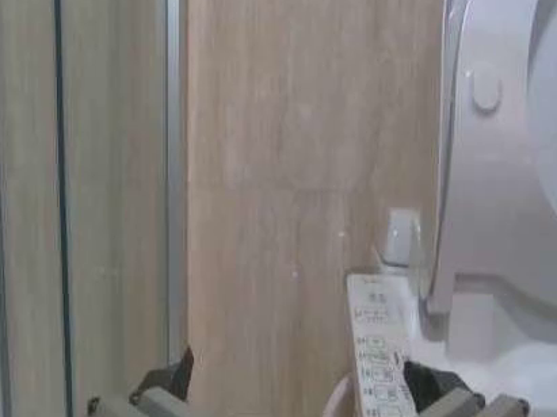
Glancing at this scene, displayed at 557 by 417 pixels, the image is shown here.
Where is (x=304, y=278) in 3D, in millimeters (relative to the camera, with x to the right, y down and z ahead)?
(48, 102, 851)

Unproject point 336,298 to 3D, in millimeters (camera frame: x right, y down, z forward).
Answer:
(110, 130, 843)

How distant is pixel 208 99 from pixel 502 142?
538 mm

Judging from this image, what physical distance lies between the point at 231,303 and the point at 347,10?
47.3cm

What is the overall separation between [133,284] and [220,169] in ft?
0.756

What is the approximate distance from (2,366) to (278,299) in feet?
1.720

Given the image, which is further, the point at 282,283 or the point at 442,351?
the point at 282,283

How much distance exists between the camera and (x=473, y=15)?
0.537m

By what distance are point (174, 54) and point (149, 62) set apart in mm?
62

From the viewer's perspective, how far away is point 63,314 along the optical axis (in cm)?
47.8

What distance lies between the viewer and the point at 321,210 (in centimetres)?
84.5

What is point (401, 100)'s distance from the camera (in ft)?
2.743

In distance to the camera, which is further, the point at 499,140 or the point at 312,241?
the point at 312,241

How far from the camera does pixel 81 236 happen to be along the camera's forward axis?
518 mm

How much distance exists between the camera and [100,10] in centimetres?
56.2

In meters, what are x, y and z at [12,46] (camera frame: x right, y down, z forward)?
(-0.241, -0.110, 0.404)

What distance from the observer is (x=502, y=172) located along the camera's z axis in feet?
1.620

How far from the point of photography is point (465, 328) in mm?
507

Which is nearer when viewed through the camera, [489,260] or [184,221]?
[489,260]

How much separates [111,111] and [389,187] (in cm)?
50.2

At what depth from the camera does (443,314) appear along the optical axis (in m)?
0.507
